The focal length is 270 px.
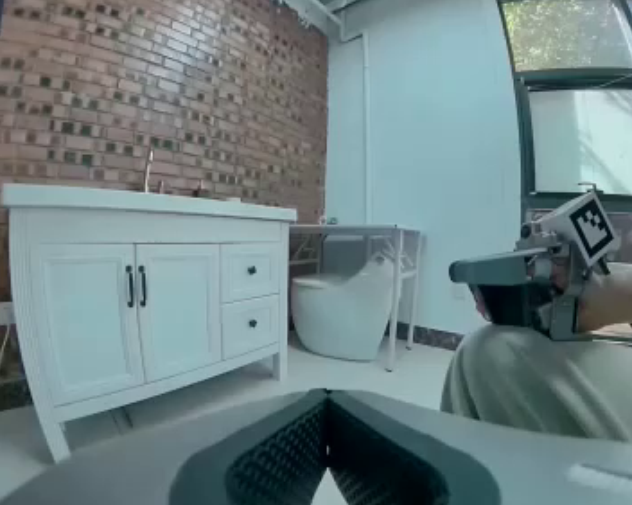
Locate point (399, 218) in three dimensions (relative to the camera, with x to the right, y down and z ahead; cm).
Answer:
(56.6, -23.5, 178.3)

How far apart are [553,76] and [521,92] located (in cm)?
25.3

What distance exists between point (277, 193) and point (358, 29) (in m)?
1.59

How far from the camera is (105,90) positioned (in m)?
0.91

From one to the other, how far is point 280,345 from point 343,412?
118.5cm

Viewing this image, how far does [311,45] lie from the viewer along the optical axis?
1.93m

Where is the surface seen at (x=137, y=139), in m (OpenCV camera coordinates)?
(-0.810, -0.516, 1.066)

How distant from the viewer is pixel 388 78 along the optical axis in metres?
1.77

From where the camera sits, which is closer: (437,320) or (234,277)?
(234,277)

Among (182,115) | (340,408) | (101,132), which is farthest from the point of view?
(182,115)

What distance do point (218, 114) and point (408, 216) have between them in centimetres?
132.7

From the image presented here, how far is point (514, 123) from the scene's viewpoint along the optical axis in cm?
130.1

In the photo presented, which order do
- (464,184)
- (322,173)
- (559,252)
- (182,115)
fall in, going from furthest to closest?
(322,173) → (464,184) → (182,115) → (559,252)

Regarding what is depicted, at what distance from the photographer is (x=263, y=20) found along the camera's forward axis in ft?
5.01

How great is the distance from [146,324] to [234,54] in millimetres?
1553

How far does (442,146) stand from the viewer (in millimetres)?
1581

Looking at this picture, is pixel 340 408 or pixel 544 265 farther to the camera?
pixel 544 265

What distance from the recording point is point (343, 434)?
0.290ft

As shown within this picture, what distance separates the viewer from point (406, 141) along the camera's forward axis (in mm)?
1726

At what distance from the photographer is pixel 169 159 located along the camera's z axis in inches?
47.32

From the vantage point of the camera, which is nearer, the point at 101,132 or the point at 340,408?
the point at 340,408

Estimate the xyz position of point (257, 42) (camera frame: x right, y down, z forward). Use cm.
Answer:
(-39.2, -138.3, 152.2)

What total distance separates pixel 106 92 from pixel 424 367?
203.5cm
